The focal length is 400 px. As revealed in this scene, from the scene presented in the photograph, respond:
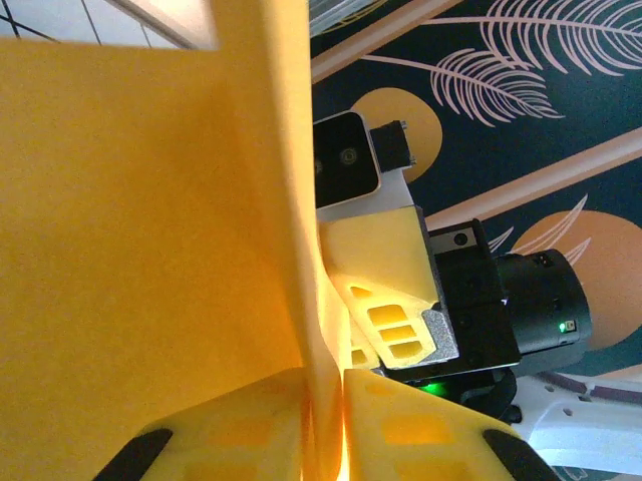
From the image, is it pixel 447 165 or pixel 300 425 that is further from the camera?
pixel 447 165

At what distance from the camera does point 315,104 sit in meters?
0.73

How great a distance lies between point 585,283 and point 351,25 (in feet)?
1.95

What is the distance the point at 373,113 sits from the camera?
70.7cm

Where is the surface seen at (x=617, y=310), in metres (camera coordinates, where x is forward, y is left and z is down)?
(0.623, -0.473, 0.107)

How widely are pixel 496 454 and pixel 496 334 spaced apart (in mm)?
109

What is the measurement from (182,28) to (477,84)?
0.49 m

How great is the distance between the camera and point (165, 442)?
0.198 feet

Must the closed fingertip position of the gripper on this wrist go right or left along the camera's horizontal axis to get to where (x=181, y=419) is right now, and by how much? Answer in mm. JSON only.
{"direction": "left", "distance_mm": 25}

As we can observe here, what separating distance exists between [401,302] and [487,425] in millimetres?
50

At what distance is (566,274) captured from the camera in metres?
0.22

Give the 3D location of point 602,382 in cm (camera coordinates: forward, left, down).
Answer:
(28.2, -20.3, 10.0)

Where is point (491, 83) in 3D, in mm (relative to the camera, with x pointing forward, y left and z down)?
(656, -286, -265)

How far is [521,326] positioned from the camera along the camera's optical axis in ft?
0.71

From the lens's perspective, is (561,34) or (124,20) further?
(561,34)

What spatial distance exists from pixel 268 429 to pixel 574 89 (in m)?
0.75

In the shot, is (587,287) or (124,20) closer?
(124,20)

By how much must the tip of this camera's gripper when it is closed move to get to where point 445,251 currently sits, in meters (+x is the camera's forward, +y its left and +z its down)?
(0.086, -0.056, -0.030)

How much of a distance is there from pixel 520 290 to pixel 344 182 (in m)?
0.12

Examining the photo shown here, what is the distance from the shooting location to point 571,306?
0.698ft

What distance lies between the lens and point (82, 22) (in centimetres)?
40.5

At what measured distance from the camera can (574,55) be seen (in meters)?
0.62

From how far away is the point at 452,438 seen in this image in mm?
63

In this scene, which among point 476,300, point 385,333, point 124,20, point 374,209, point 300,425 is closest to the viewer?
point 300,425

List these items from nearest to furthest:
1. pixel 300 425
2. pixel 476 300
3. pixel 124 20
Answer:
pixel 300 425
pixel 476 300
pixel 124 20

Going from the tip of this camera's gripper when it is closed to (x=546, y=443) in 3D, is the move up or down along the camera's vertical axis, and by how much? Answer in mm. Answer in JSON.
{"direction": "down", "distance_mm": 98}

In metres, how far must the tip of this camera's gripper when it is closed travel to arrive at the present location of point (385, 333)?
0.04
